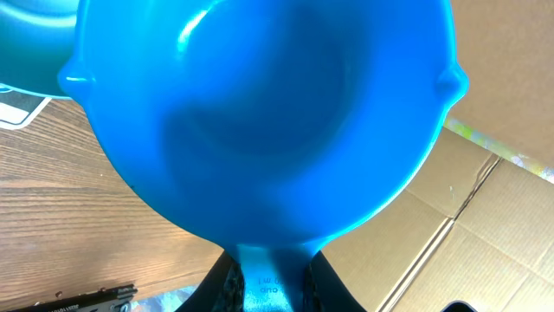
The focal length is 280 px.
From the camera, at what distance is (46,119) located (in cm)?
28.4

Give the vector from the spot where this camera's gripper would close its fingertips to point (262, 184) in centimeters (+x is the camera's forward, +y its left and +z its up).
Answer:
(0.2, 0.4, 2.4)

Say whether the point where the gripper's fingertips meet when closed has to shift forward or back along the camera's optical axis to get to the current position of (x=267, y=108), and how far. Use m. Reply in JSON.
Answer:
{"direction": "forward", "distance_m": 0.019}

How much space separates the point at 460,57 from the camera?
21.57 inches

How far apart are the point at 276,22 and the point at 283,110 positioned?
34 millimetres

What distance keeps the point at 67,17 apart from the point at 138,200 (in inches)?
11.71

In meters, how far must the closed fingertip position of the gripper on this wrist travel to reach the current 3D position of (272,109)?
0.06

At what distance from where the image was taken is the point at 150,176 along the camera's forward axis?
0.09 m

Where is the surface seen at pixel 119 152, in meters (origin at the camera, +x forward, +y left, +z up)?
(0.081, 0.046, 0.001)

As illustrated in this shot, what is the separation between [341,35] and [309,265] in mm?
78

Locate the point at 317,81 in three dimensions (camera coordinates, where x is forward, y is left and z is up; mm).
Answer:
(109, -15, 29)

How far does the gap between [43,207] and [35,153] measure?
79 millimetres

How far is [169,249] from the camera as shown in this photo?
597 mm

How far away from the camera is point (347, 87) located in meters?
0.10

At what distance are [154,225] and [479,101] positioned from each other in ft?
2.40

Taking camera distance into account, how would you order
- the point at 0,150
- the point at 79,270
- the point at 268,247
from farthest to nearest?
1. the point at 79,270
2. the point at 0,150
3. the point at 268,247

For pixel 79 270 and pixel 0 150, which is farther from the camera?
pixel 79 270

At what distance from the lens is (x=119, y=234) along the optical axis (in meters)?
0.46

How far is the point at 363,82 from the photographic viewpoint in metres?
0.10

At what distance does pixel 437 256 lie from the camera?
75.3cm

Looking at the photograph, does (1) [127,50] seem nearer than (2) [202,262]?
Yes

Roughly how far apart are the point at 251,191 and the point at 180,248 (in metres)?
0.61

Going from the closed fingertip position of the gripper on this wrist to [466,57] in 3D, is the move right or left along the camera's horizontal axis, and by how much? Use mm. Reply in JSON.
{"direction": "right", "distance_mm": 363}

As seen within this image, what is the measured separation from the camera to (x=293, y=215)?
86mm

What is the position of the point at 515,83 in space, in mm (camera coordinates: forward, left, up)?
(515, -439, 135)

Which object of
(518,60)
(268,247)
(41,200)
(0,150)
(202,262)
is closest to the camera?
(268,247)
